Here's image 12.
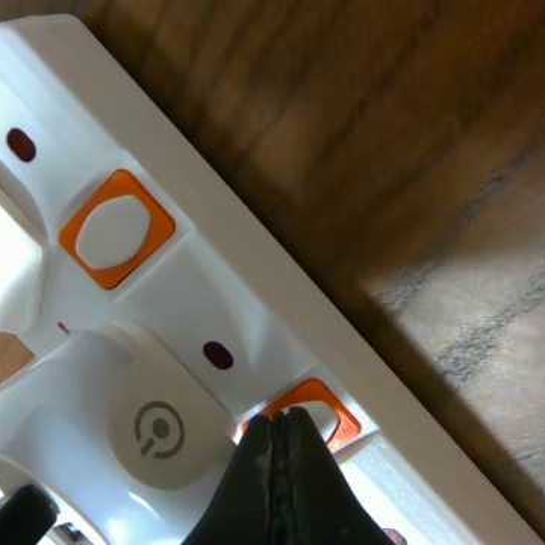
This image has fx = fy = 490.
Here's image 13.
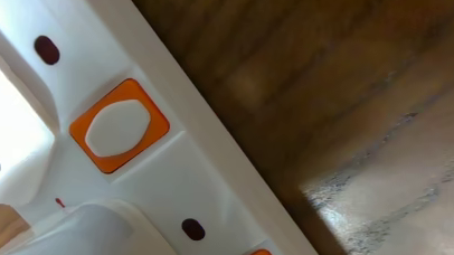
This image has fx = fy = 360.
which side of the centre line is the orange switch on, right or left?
left
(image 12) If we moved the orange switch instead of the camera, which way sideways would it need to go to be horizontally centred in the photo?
right
